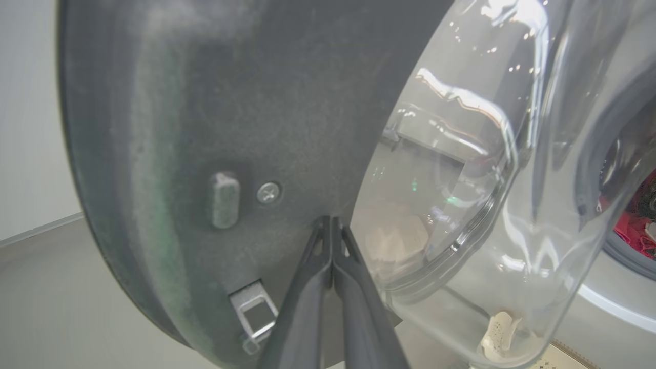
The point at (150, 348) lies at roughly 44 centimetres from the camera.
